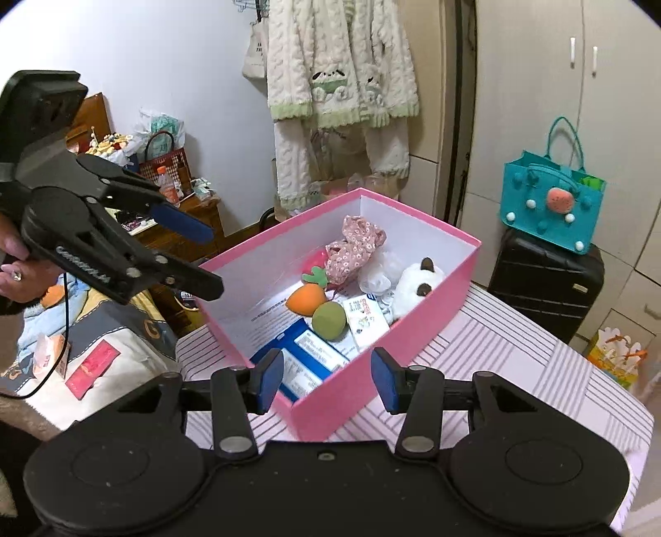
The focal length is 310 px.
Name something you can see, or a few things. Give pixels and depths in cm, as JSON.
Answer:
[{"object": "carrot", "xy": [305, 298], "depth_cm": 37.6}]

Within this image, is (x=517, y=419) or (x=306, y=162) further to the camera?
(x=306, y=162)

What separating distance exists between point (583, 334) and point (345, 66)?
126.5 cm

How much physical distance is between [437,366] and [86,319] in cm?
92.6

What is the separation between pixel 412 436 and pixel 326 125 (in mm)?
959

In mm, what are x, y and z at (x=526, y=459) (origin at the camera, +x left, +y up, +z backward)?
(-41, -36, -46)

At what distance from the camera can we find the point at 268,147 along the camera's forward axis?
4.722 feet

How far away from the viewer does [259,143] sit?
55.02 inches

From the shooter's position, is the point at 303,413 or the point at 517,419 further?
the point at 303,413

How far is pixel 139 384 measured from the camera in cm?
58.5

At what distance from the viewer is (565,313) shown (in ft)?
2.319

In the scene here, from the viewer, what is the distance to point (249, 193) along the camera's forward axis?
151.5cm

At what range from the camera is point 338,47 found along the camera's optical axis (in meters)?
0.714

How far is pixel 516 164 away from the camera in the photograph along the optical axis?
2.165 feet

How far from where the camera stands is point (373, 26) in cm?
73.2

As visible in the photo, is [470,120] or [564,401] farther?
[470,120]

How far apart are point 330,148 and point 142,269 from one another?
140.3 centimetres

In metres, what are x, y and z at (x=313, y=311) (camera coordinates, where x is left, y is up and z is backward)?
(0.016, -0.030, -0.378)
